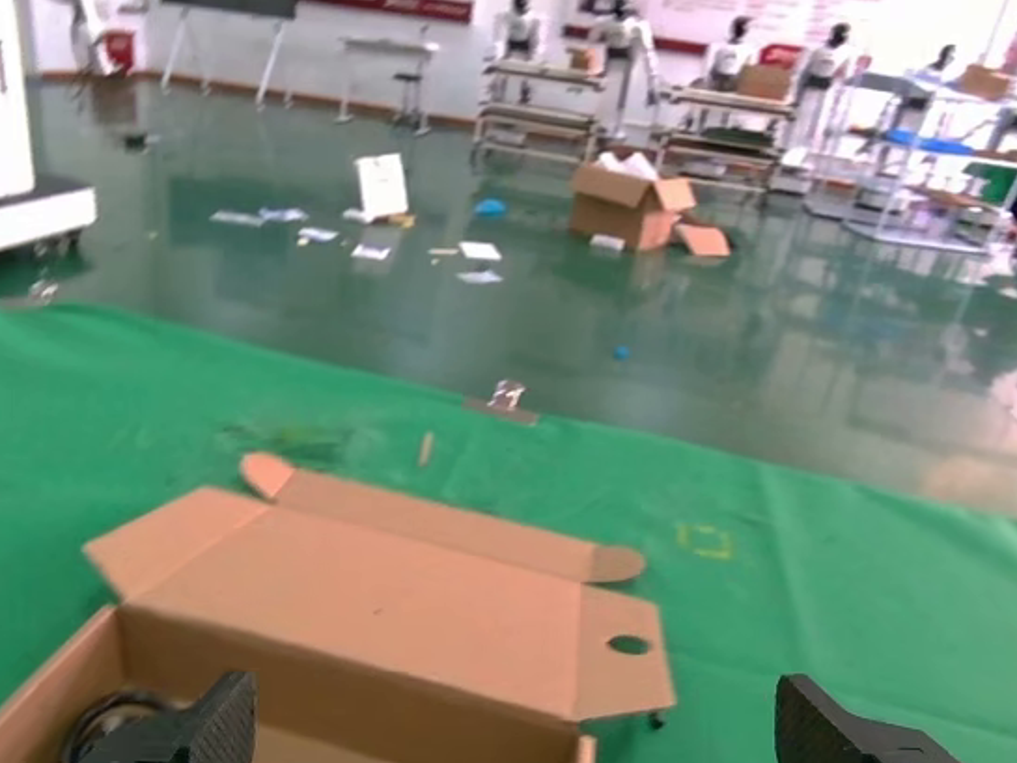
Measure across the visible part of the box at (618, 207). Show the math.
Real size: about 60.6 cm
Opposite edges: (573, 200), (678, 218)
Apparent size = sqrt((678 - 573)^2 + (218 - 200)^2) = 107 px
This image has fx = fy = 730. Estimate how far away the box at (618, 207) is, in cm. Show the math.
Depth = focal length * real size / apparent size = 730 * 60.6 / 107 = 413.4 cm
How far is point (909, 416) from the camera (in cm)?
295.5
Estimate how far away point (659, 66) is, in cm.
629.6
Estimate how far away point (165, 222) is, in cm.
359.6
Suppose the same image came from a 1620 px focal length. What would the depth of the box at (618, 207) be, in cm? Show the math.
Depth = focal length * real size / apparent size = 1620 * 60.6 / 107 = 917.5 cm
